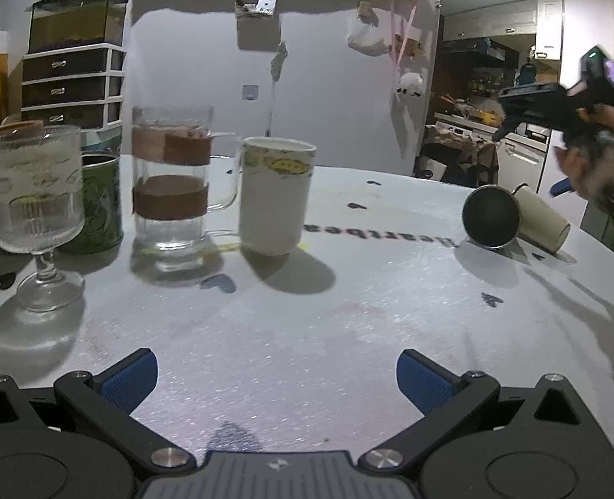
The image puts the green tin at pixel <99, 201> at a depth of 284 millimeters.
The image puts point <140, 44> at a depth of 1060 millimeters.
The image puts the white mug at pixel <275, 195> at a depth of 305 millimeters.
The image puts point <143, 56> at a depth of 1084 millimeters.
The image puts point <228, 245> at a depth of 352 millimeters.
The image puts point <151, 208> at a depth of 304 millimeters.
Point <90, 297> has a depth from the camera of 237 millimeters.
